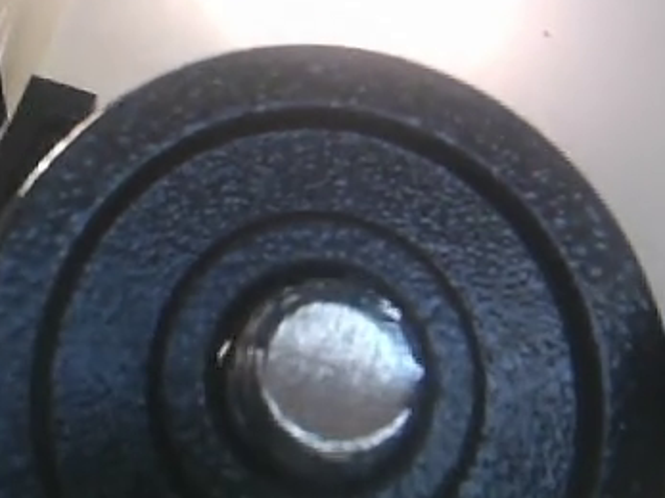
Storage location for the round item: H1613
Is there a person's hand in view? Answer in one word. No
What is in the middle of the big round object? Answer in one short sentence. A shiny silver metal piece with a round end is in the middle of it.
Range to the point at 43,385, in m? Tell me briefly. Depth: 0.096 metres.
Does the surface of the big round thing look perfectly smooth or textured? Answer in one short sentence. It looks textured, with a bumpy, speckled finish.
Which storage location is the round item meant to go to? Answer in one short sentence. The round item should go to storage location H1613.
